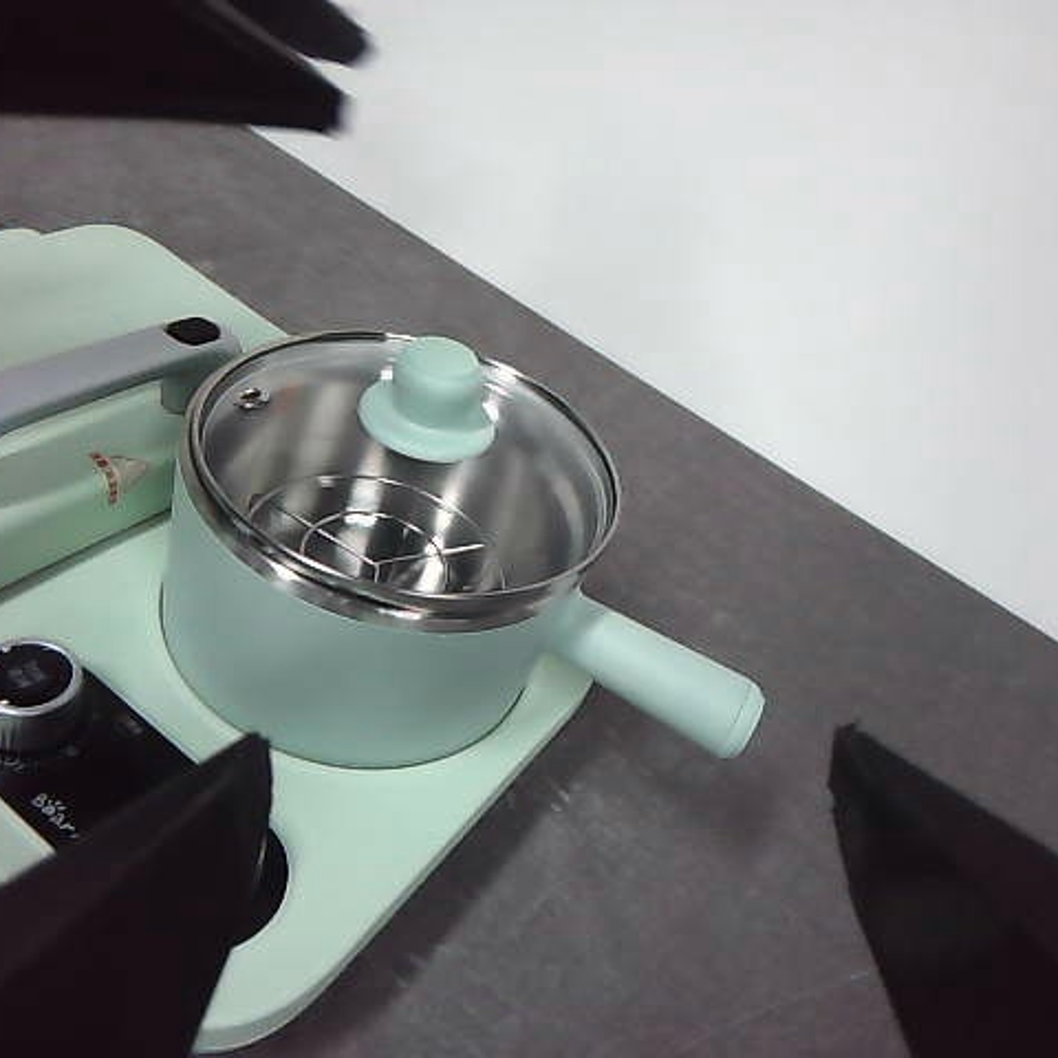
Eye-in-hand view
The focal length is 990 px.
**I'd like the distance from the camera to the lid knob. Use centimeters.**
34.2 cm

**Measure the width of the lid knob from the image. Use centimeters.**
4.2 cm

